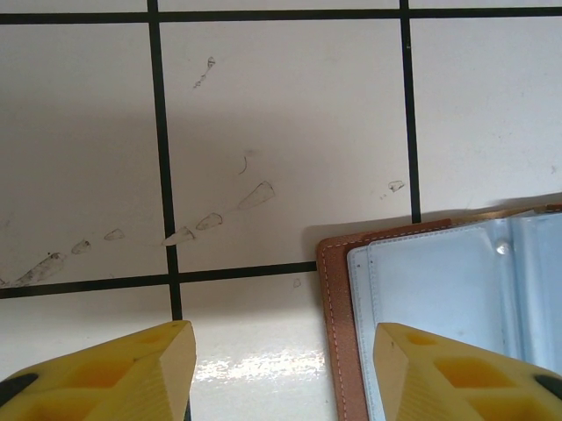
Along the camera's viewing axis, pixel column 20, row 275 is 129 mm out.
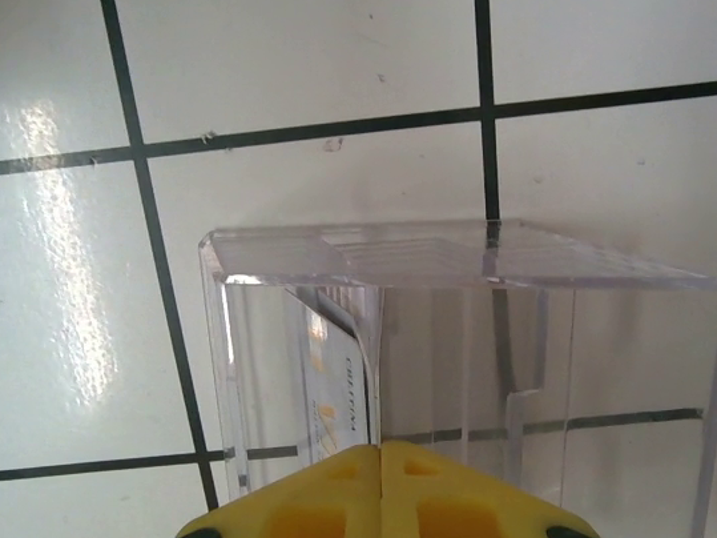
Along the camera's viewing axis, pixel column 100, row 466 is 177 mm out.
